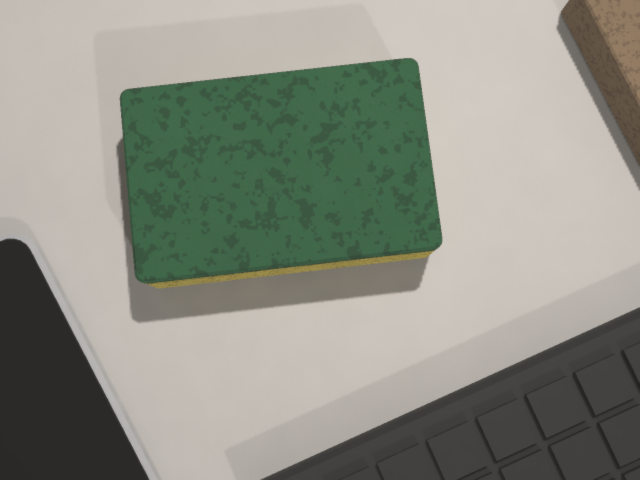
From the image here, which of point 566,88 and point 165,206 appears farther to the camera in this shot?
point 566,88

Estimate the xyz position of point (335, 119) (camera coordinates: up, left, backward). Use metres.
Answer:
(0.042, -0.005, -0.276)

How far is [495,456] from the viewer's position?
0.27m

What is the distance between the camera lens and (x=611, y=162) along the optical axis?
304 mm

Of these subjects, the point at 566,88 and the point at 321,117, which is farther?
the point at 566,88

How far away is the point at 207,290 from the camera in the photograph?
29.7 centimetres

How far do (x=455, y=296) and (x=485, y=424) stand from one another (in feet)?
0.16

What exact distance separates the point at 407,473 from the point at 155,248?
0.12 metres

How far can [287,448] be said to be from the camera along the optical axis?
0.951 feet

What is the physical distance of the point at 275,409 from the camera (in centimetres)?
29.2

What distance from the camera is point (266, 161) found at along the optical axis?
27.4 centimetres

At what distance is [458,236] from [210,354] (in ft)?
0.34

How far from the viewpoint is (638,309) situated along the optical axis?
0.29 metres

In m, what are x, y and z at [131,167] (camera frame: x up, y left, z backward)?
(0.025, 0.065, -0.274)

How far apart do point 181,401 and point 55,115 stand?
0.12m

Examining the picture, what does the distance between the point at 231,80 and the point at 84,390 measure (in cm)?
12.2

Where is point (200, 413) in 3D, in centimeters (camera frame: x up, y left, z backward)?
(-6.4, 4.4, -29.1)

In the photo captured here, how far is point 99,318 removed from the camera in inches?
11.64

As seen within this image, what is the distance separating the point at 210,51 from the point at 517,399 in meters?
0.17

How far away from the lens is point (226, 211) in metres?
0.27

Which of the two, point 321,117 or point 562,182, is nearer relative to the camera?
point 321,117
